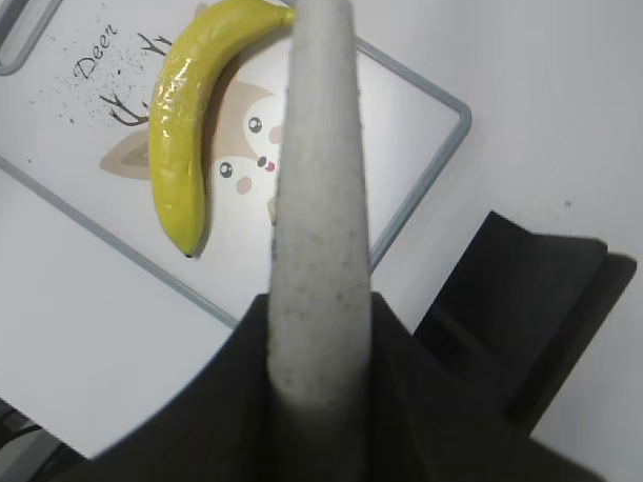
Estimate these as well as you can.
### Between the surface at (85, 246) and the surface at (395, 105), how far is it?
25.3 centimetres

### Depth estimate for the surface at (153, 380), please.
39.6 centimetres

### Distance to the surface at (101, 316) exceeds distance to the surface at (634, 221) by how much?
5.2 centimetres

